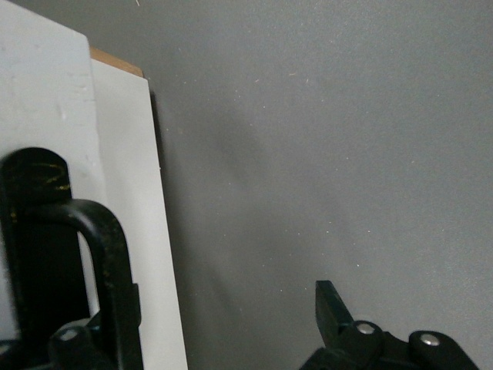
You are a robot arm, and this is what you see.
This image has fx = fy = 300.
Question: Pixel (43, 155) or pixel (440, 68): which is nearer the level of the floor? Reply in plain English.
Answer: Pixel (440, 68) is lower.

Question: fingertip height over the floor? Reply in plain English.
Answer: I'd estimate 4.3 in.

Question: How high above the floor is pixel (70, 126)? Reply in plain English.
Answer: It's 4.5 in up.

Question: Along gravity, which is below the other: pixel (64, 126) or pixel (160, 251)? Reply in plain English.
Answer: It's pixel (160, 251).

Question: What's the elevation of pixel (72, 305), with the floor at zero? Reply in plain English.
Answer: Its height is 5.7 in.

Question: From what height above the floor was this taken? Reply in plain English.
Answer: The camera is at 10.1 in.

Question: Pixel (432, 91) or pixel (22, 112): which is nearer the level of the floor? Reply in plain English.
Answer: It's pixel (432, 91).

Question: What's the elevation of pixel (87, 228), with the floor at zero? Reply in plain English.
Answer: Its height is 6.1 in.

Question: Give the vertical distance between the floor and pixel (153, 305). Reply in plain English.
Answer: It's 2.2 in up.

